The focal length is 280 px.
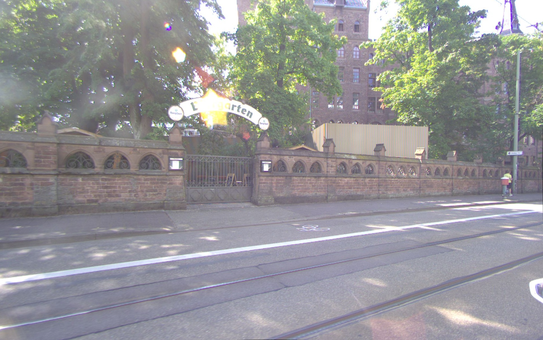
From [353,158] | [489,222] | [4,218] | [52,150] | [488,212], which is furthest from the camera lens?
[353,158]

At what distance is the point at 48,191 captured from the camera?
7872 millimetres

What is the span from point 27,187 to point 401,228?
10.3 m

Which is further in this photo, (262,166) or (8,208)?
(262,166)

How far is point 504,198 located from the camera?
16905mm

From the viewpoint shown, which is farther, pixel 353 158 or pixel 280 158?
pixel 353 158

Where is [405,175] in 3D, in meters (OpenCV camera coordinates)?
(7.55, 0.18, 15.99)

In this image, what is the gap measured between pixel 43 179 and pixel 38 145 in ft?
3.03

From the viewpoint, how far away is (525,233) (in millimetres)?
7015

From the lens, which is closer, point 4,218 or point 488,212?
point 4,218

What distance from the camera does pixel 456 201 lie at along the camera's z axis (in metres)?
14.4

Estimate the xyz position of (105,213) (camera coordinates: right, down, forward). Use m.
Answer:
(-4.95, 1.18, 8.21)

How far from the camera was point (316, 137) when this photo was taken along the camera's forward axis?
67.6 ft

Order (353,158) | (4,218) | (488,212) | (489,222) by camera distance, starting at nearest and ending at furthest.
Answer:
(4,218) → (489,222) → (488,212) → (353,158)

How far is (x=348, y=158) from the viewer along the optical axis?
45.3 ft

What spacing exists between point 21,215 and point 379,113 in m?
41.8

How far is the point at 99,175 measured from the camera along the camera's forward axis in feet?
28.1

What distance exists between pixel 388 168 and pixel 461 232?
1110 cm

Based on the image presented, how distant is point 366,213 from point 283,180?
3.57m

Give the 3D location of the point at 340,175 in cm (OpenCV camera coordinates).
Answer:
(328, 17, 1358)

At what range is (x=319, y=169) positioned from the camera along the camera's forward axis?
13.1 m

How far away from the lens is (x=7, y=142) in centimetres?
755

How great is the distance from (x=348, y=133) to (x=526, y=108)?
69.8 feet
